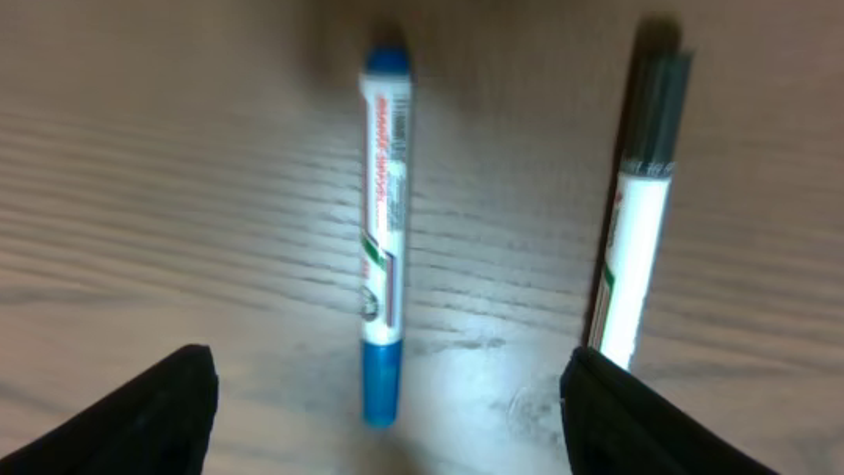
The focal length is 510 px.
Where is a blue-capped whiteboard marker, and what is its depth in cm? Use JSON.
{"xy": [385, 80], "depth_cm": 14.9}
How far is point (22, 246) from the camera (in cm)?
19.5
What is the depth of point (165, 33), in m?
0.17
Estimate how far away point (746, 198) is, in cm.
17.0
